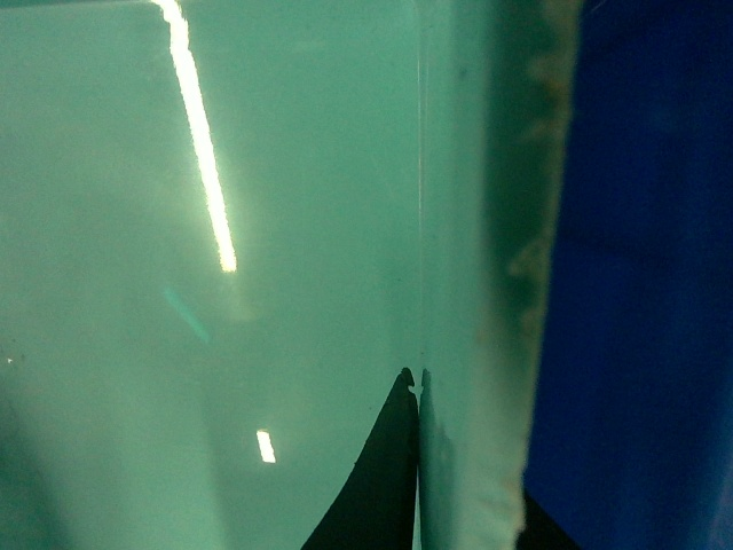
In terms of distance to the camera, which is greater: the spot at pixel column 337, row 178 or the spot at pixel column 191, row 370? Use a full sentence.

Ranking the spot at pixel column 337, row 178 and the spot at pixel column 191, row 370 by depth, the farther comes out as the spot at pixel column 191, row 370.

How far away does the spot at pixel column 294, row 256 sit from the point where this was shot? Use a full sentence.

The camera sees the spot at pixel column 294, row 256 at a depth of 141 mm.

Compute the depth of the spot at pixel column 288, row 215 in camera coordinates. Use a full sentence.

From the lens, the spot at pixel column 288, row 215 is about 137 mm away.

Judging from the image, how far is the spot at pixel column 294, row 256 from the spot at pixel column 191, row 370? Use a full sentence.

The segment joining the spot at pixel column 294, row 256 and the spot at pixel column 191, row 370 has a length of 57 mm.

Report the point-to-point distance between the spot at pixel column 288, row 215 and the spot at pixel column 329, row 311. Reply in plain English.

Straight-line distance, the spot at pixel column 288, row 215 to the spot at pixel column 329, row 311: 32 mm.

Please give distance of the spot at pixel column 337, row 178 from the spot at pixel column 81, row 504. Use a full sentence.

Measured point to point, the spot at pixel column 337, row 178 and the spot at pixel column 81, row 504 are 150 mm apart.

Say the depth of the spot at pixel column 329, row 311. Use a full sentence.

The depth of the spot at pixel column 329, row 311 is 145 mm.

